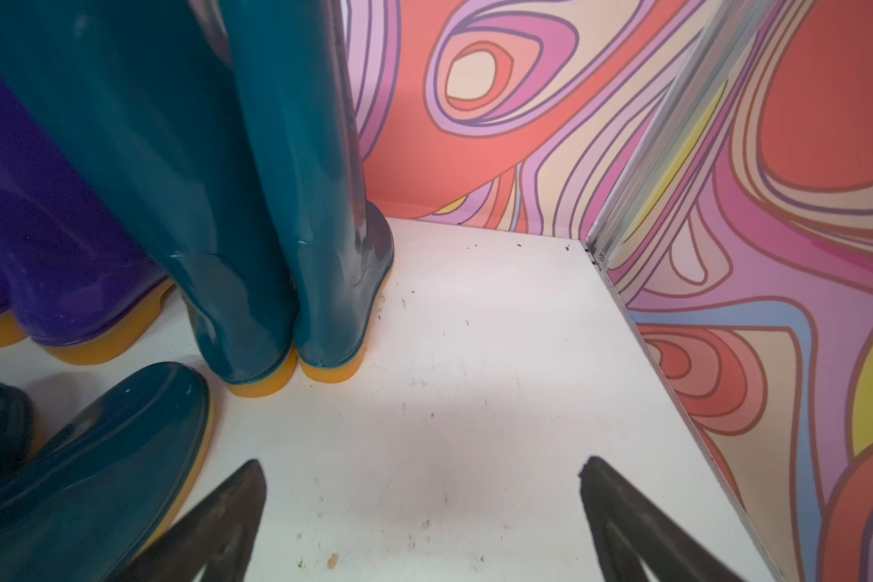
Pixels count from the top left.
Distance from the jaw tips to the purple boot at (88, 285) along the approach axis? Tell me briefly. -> 15.2cm forward.
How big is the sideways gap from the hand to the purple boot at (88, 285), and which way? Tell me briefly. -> 25.1cm to the left or so.
